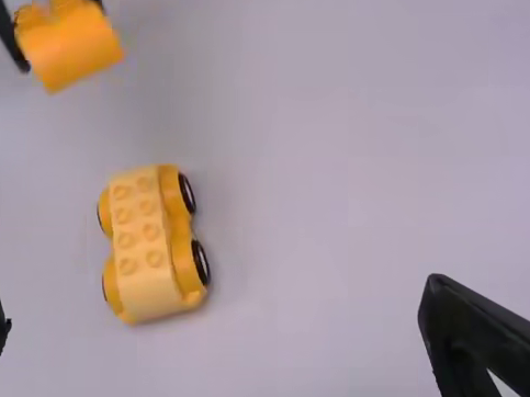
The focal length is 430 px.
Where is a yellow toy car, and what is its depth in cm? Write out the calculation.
Position in the image: (157, 268)
Opposite edges: (132, 171), (163, 315)
Apparent span = √((163 − 132)² + (315 − 171)²) = 147 px
Physical span ≈ 8.9 cm
Distance from the camera = focal length × physical span ÷ apparent span = 430 × 8.9 ÷ 147 = 26.0 cm
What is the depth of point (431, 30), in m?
0.32
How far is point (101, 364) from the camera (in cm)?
25.3
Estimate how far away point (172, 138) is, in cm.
32.8
